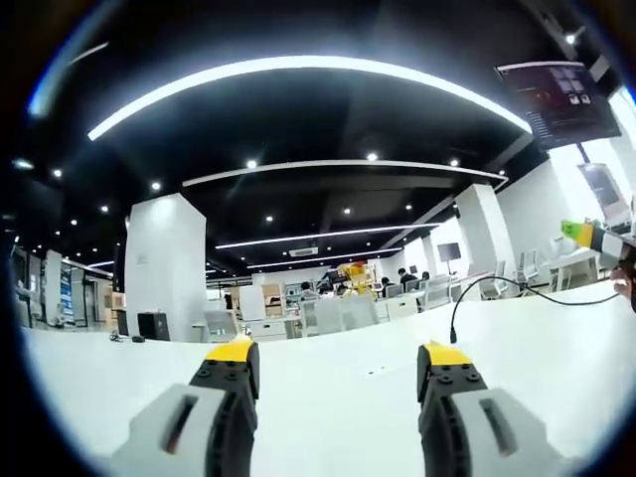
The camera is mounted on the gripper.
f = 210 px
(1) What depth would a depth sensor at the camera report for the point at (367,65), in meters? Number only.
Solution: 1.19
(2) What depth would a depth sensor at the camera report for the point at (174,281), in meters? Number only.
Solution: 2.03
(3) What depth would a depth sensor at the camera report for the point at (202,251), in meters? Number only.
Solution: 2.98
(4) What depth would a depth sensor at the camera report for the point at (317,78), in meters? Number only.
Solution: 1.70
(5) What depth would a depth sensor at the camera report for the point at (466,206), in meters? Number only.
Solution: 3.81
(6) What depth would a depth sensor at the camera report for the point at (354,201), in meters? Number only.
Solution: 4.45
(7) Estimate depth: the point at (456,331). In meters, please. Number only.
Solution: 0.52
(8) Judging from the image, how far is the point at (317,78) from the point at (354,201), in meters? Number only.
Solution: 2.94
